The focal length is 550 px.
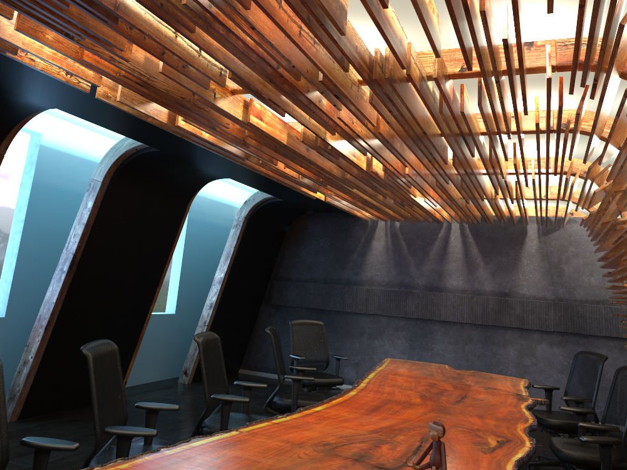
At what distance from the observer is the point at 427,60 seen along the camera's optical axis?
354 centimetres

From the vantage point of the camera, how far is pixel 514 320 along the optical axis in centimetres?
909

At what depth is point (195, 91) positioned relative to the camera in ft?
12.2

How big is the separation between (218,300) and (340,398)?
16.7 feet

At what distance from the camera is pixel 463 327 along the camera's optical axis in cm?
939

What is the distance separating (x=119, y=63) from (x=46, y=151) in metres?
4.24

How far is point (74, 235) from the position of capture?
20.7 ft

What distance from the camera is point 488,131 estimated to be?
160 inches

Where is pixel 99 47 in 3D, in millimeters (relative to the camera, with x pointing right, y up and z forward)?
(-1278, 1111, 3154)

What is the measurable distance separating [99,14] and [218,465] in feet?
7.40

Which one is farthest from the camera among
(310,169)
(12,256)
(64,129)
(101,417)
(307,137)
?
(64,129)

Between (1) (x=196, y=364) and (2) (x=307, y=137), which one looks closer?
(2) (x=307, y=137)

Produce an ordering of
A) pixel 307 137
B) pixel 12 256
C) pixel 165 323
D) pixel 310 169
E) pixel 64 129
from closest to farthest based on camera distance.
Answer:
pixel 307 137 → pixel 310 169 → pixel 12 256 → pixel 64 129 → pixel 165 323

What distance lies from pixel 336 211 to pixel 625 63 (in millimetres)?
7294

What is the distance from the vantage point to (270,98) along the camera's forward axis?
372 centimetres

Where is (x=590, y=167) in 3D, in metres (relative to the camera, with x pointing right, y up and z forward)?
(2.43, 0.59, 4.79)

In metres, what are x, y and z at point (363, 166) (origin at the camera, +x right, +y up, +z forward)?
(0.53, 0.72, 5.74)

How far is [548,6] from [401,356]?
807 cm

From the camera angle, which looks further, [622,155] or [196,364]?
[196,364]

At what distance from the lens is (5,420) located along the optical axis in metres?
2.95

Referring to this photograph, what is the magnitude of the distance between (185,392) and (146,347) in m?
1.03

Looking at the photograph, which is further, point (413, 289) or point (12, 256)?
point (413, 289)

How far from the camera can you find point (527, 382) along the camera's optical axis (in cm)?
649
